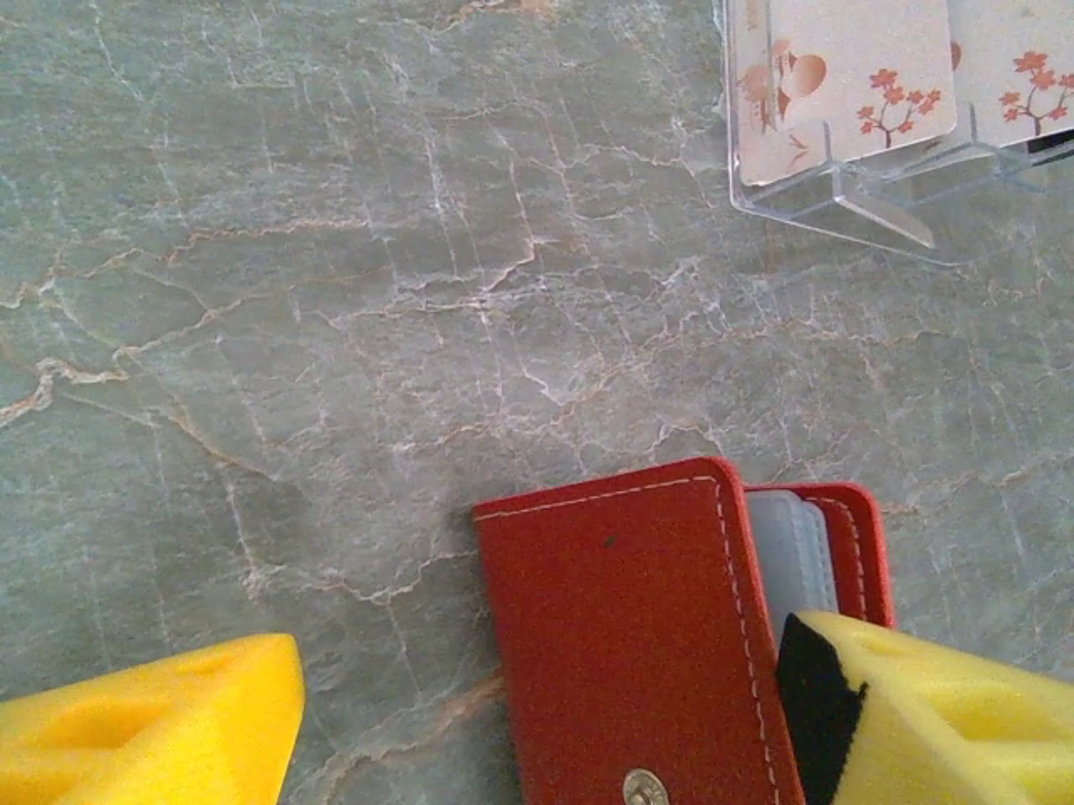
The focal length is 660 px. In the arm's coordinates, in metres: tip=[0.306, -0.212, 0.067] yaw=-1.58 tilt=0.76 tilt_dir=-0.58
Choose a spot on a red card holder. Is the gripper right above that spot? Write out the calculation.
Red card holder: pixel (613, 646)
Going straight down, the gripper lands at: (423, 603)
Gap right in the picture: about 0.023 m
Gap up in the picture: about -0.005 m
Picture right, in the arm's axes = (cos(yaw), sin(yaw)) = (cos(-1.58), sin(-1.58)) = (-0.009, -1.000)
Picture up, in the arm's axes = (-sin(yaw), cos(yaw)) = (1.000, -0.009)
Move = gap right * picture right + gap up * picture up = 0.023 * (-0.009, -1.000) + (-0.005) * (1.000, -0.009) = (-0.005, -0.023) m
Target = tip + move = (0.306, -0.212) + (-0.005, -0.023) = (0.301, -0.235) m
Length of the move = sqrt((-0.005)^2 + (-0.023)^2) = 0.024 m
Lined up (within 0.02 m)? 0.024 >= 0.02, so no
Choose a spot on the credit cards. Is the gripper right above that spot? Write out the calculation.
Credit cards: pixel (841, 76)
Going straight down, the gripper lands at: (423, 603)
Gap right in the picture: about 0.107 m
Gap up in the picture: about 0.137 m
Picture right, in the arm's axes = (cos(yaw), sin(yaw)) = (cos(-1.58), sin(-1.58)) = (-0.009, -1.000)
Picture up, in the arm's axes = (-sin(yaw), cos(yaw)) = (1.000, -0.009)
Move = gap right * picture right + gap up * picture up = 0.107 * (-0.009, -1.000) + 0.137 * (1.000, -0.009) = (0.136, -0.108) m
Target = tip + move = (0.306, -0.212) + (0.136, -0.108) = (0.442, -0.320) m
Length of the move = sqrt(0.136^2 + (-0.108)^2) = 0.174 m
Lined up (within 0.02 m)? 0.174 >= 0.02, so no
